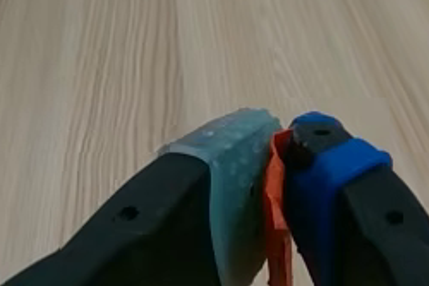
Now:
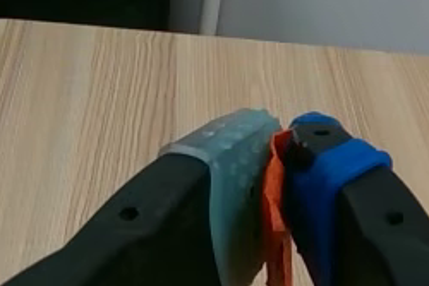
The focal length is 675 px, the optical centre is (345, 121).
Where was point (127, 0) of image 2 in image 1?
out of view
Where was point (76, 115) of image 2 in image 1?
[70, 53]
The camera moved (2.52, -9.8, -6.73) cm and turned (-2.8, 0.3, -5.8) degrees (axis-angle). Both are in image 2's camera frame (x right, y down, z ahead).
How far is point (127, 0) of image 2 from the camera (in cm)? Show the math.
In image 1: out of view, so can't triangulate
Estimated depth: about 120.4 cm
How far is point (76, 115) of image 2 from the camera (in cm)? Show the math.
In image 1: (70, 53)
Lens distortion: small
Corrected for the turn = (70, 53) rotated by (2.8, -0.3, 5.8) degrees = (74, -9)
Shift in y = -9 - 115 = -124 px
Pixels from centre = -9 - 121 = -130 px
Depth = (focal length * move down - pixels from centre * move ahead) / shift = (675 * (-9.8) - (-130) * (-6.73)) / (-124) = (-6615 - 874.9) / (-124) = -7489.9 / (-124) = 60.4 cm
